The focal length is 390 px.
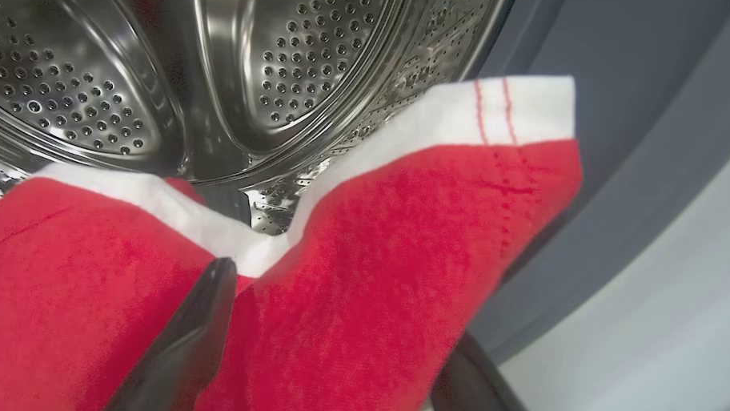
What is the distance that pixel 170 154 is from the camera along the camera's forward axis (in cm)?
42.4

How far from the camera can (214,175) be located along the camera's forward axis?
0.444 metres

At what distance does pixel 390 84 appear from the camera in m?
0.432

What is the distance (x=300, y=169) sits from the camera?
0.443 metres

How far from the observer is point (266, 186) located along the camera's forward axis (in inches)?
17.19

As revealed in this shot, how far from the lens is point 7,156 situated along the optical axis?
337mm

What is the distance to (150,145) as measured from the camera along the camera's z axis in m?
0.413

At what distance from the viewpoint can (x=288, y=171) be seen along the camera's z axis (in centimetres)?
44.8
